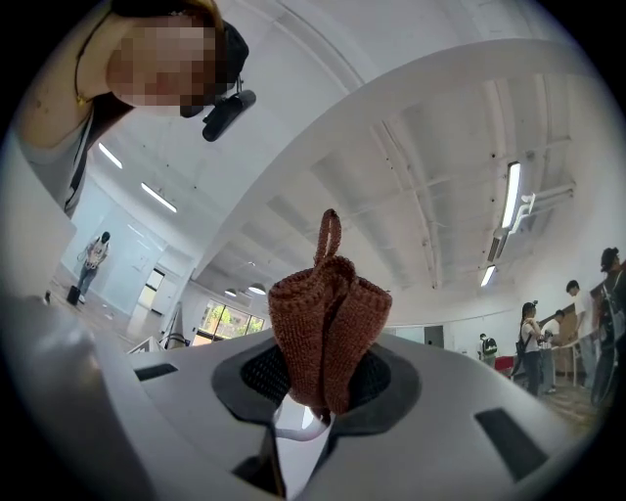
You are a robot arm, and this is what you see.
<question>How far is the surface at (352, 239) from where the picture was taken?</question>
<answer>Estimated at 382.3cm.</answer>
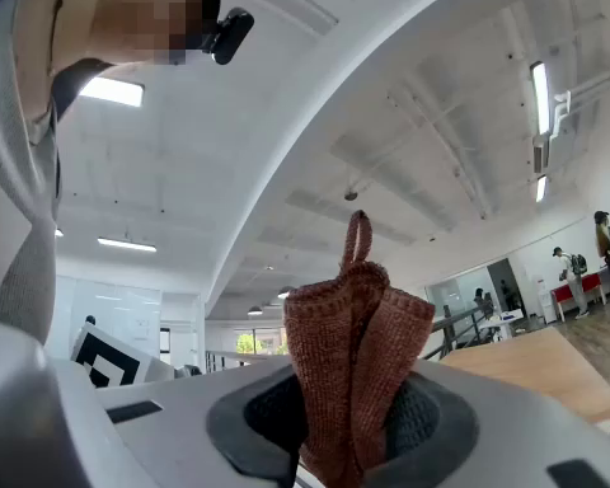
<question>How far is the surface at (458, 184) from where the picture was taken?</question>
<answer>Estimated at 341.8cm.</answer>
